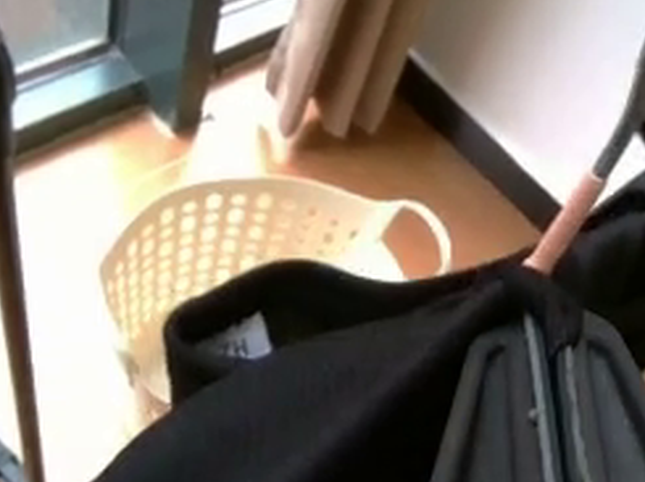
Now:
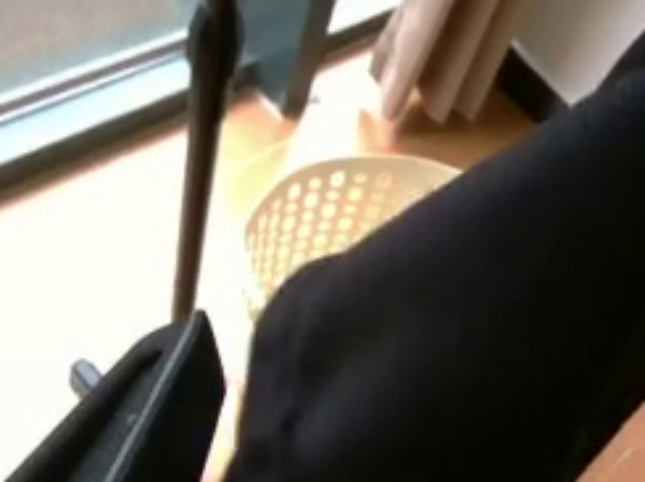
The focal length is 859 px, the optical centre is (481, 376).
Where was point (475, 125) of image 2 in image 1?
[376, 139]
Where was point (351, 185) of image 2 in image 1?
[230, 207]
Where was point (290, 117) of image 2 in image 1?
[183, 135]
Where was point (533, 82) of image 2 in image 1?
[436, 96]
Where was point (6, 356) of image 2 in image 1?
out of view
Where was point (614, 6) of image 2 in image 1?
[510, 18]
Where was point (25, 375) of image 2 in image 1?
out of view
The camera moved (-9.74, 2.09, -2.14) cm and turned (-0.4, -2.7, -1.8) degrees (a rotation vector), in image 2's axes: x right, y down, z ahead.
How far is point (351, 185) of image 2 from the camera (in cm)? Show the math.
Same point in image 1: (230, 207)
Lens distortion: small
Without the rotation = (230, 207) rotated by (0.4, 2.7, 1.8) degrees = (278, 196)
Disparity in x = 278 - 351 = -73 px
Pixels from centre = 278 - 481 = -203 px
Depth = (focal length · move right - pixels from centre · move ahead) / disparity = (859 · (-9.74) - (-203) · (-2.14)) / (-73) = (-8366.66 - 434.42) / (-73) = -8801.08 / (-73) = 120.6 cm
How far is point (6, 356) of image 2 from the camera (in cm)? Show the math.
Same point in image 1: out of view, so can't triangulate
Depth by eye ≈ 117.3 cm
